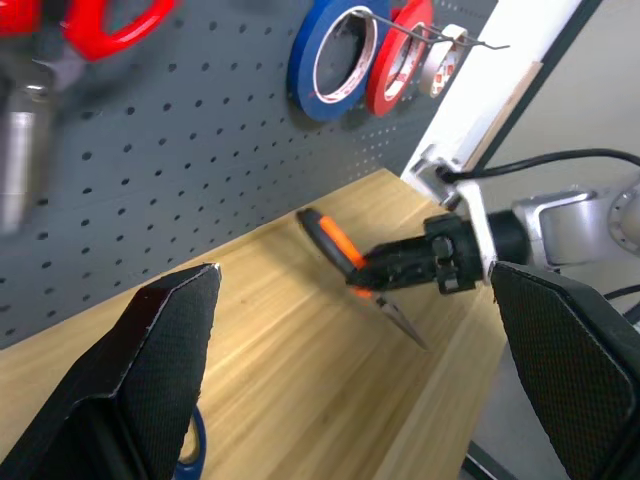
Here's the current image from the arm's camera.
### What distance is there between the spot at pixel [172, 60] and the spot at pixel [583, 455]? (in cm) Round it.
25 centimetres

### Report the depth value at the spot at pixel [547, 331]. (in cm) Round it.
8 centimetres

### Which lies at the greater depth: the spot at pixel [614, 350] or the spot at pixel [201, 252]?
The spot at pixel [201, 252]

### More than 100 centimetres between the camera and the spot at pixel [411, 121]?
No

